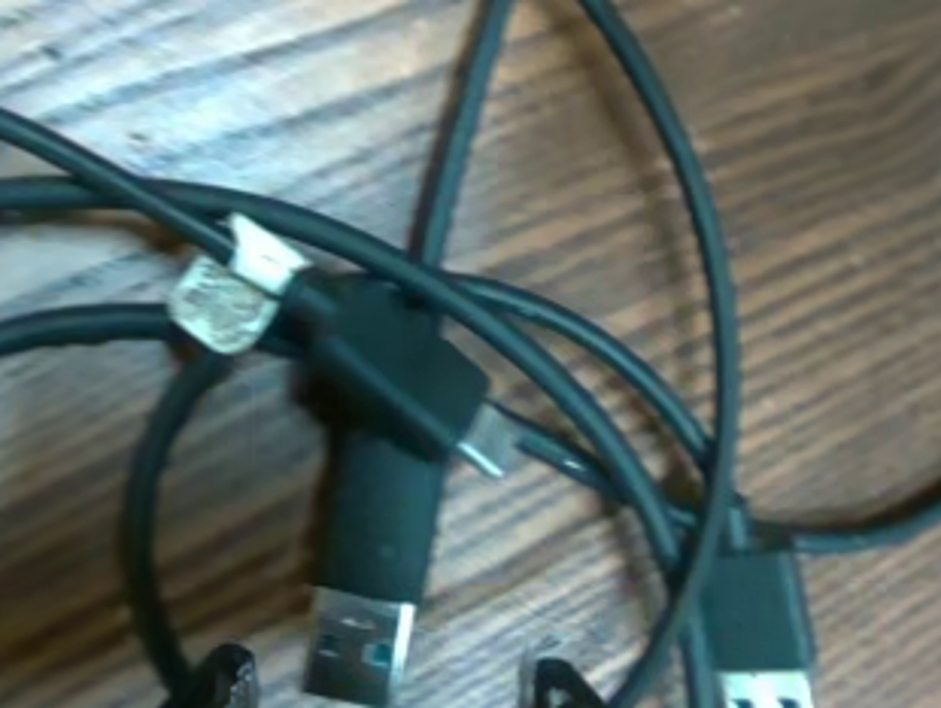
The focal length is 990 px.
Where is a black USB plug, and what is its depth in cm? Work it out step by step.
Pixel: (760, 645)
Edges: (713, 654), (816, 647)
Size in pixels = sqrt((816 - 713)**2 + (654 - 647)**2) = 103 px
Actual size ~ 1.4 cm
Depth = focal length * actual size / size in pixels = 990 * 1.4 / 103 = 13.5 cm
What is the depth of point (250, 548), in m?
0.128
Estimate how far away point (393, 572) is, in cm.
11.7
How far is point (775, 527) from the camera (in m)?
0.146
